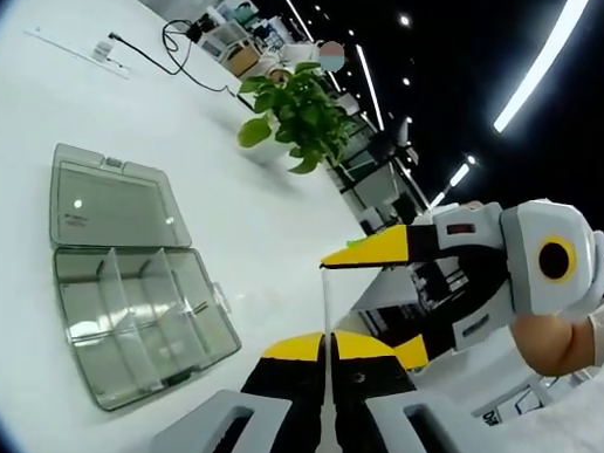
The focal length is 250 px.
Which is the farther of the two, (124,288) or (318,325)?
(318,325)

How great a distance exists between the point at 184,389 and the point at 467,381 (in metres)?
2.39

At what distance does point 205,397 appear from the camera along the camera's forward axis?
0.629 ft

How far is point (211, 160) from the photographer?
18.81 inches

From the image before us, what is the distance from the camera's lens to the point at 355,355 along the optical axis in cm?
7.9

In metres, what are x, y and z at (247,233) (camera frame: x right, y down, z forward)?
(-0.102, 0.013, 0.456)

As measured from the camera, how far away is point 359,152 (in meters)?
5.34

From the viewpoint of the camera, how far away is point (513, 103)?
1566mm

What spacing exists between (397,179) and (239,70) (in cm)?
435.1

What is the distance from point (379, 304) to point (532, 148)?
3023 mm

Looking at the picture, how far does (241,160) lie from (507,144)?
12.037ft

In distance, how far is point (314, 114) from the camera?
0.58 m

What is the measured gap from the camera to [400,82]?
13.025 feet

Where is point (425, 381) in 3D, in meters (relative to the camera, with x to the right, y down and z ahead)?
(1.172, 1.543, 1.858)

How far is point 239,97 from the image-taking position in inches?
35.87

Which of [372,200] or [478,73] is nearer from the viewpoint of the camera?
[478,73]

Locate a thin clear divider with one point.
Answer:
(327,306)

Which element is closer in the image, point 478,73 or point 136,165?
point 136,165

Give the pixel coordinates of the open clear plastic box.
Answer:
(122, 294)
